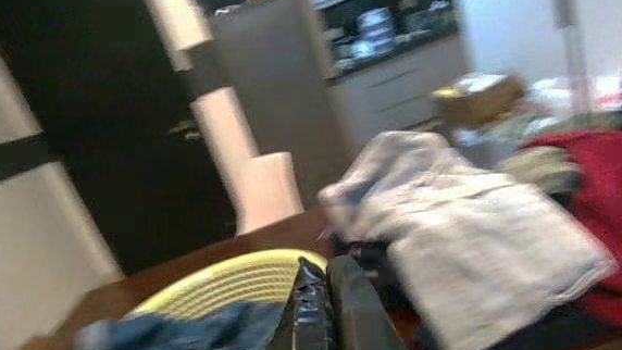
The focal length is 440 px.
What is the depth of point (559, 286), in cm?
32.8
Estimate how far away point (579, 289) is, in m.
0.328
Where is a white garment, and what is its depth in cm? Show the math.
Location: (485, 253)
Endpoints: (402, 281), (519, 183)
Apparent span = √((519 − 402)² + (281 − 183)²) = 153 px
Physical span ≈ 13.5 cm
Distance from the camera = focal length × physical span / apparent span = 440 × 13.5 / 153 = 38.8 cm
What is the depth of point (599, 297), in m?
0.360
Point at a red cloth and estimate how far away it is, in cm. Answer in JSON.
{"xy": [594, 150], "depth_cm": 39.9}
